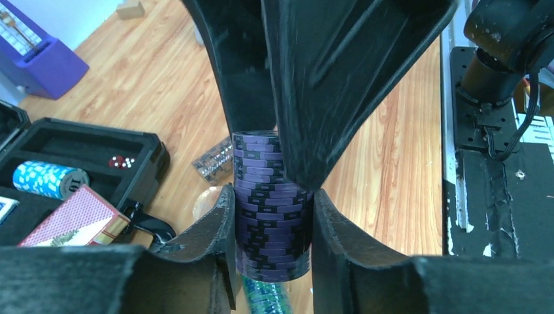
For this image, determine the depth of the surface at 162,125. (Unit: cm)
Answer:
roughly 43.8 centimeters
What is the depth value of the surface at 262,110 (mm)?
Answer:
roughly 152 millimeters
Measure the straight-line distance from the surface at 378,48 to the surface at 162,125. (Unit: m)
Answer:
roughly 0.405 meters
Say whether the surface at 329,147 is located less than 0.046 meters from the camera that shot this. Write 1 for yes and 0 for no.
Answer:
0
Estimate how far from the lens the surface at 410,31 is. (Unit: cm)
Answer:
roughly 9.7 centimeters
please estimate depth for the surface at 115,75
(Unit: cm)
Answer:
roughly 52.3 centimeters
